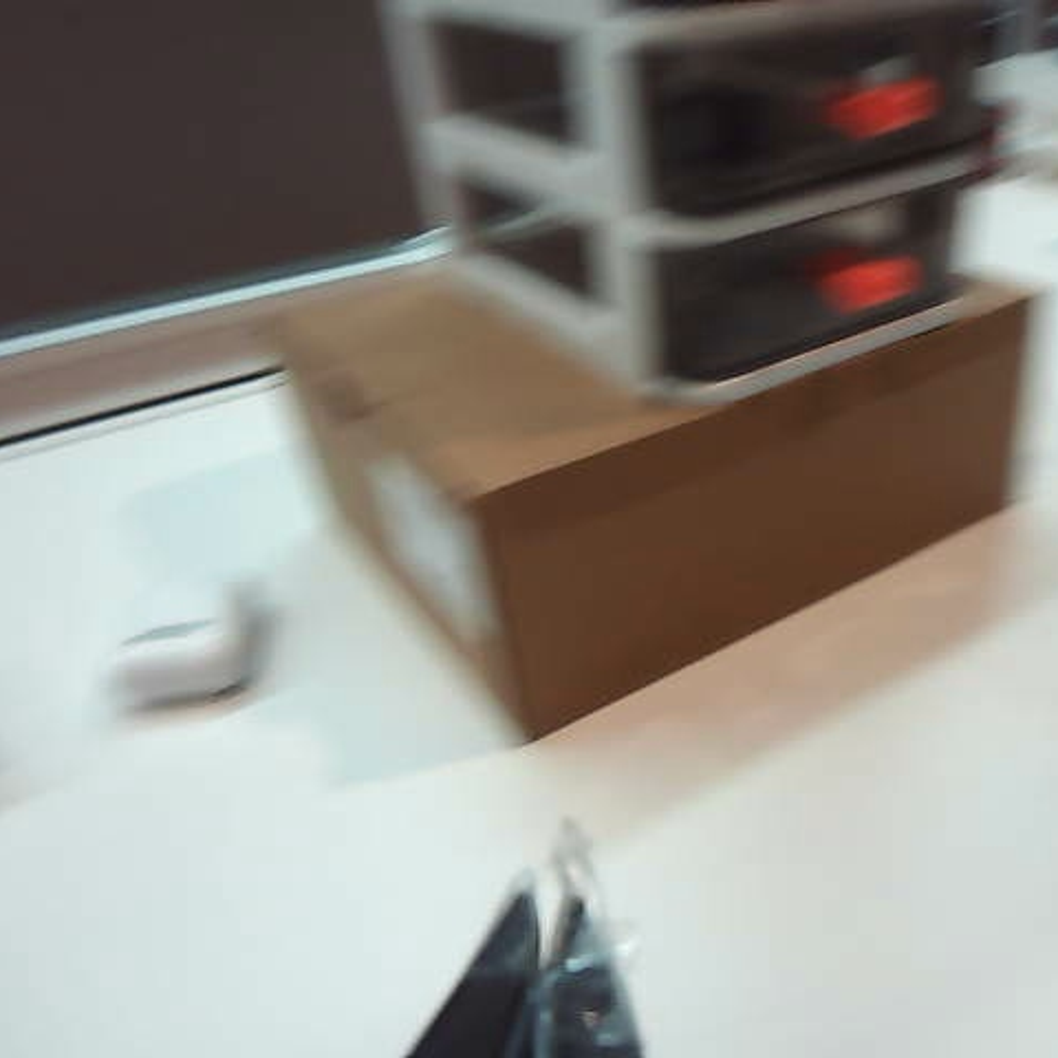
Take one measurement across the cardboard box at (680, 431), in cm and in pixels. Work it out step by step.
Physical size ≈ 25.5 cm
Edge pixels: (366, 541), (1028, 311)
Apparent size = √((1028 - 366)² + (541 - 311)²) = 701 px
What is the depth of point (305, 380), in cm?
36.2
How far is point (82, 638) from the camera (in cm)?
37.4
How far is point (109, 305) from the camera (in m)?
0.608
